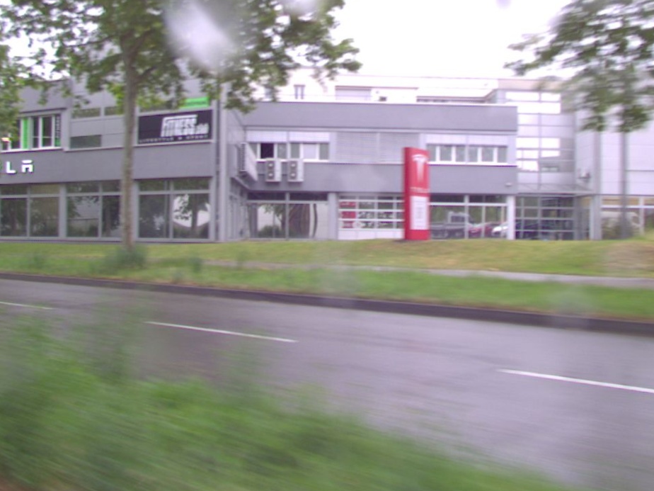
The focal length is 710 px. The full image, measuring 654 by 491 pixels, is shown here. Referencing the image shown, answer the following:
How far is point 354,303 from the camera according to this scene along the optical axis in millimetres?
12297

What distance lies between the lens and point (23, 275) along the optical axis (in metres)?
19.5

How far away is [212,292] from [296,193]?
28246mm

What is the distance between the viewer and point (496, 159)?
141ft

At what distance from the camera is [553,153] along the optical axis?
45.8 metres

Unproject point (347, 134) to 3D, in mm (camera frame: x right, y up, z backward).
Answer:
(1301, 6516, -42577)

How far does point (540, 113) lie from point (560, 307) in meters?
38.3

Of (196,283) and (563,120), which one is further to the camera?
(563,120)

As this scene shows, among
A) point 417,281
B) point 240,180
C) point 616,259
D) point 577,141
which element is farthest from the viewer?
point 577,141

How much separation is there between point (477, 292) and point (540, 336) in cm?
197

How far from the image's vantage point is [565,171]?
47.9 meters

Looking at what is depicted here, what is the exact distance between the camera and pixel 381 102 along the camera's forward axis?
42881mm

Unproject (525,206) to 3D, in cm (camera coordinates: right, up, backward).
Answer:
(1540, 295, -5430)

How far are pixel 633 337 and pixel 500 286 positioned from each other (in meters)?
3.74

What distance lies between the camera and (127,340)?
19582 millimetres

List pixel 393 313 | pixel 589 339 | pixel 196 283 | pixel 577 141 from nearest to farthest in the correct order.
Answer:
pixel 589 339 → pixel 393 313 → pixel 196 283 → pixel 577 141

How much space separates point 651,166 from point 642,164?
0.64 metres

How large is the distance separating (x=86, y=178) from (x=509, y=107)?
2484 centimetres

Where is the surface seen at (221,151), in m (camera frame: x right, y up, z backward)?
(-4.86, 4.21, -32.53)

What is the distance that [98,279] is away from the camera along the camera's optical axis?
691 inches

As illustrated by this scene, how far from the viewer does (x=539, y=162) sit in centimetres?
4582

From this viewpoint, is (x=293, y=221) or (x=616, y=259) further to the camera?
(x=293, y=221)
